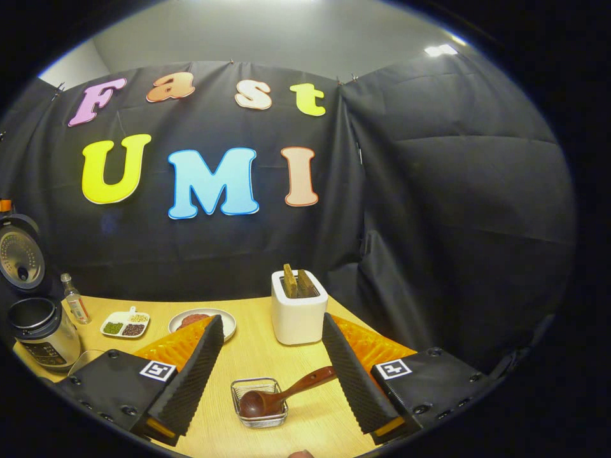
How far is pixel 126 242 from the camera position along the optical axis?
0.55 metres

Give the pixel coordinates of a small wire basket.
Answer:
[273,421]

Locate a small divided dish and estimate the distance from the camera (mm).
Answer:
(126,324), 362 mm

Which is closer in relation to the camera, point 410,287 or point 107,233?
point 107,233

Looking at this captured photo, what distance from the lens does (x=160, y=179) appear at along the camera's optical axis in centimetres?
60.9

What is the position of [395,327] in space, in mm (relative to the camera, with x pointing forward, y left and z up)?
(725, -409, -469)

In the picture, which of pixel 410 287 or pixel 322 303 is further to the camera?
pixel 410 287

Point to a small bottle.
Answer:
(76, 303)

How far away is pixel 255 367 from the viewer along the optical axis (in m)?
0.34

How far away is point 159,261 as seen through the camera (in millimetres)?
624

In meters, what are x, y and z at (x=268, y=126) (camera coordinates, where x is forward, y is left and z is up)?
(0.829, 0.154, 0.542)

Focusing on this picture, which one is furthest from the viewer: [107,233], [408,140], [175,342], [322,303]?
[408,140]

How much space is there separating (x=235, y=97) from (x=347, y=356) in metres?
1.07

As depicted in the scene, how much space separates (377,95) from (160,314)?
1.59 meters

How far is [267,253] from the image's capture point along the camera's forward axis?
0.85 meters

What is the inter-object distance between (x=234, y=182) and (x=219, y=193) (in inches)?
3.22

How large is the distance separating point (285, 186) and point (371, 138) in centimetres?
61.4

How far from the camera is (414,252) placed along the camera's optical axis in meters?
0.81

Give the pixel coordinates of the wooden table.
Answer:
[251, 356]

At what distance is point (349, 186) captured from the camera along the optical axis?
1060mm

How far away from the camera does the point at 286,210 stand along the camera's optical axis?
881mm

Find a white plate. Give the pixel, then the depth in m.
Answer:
(229, 326), 0.489 m
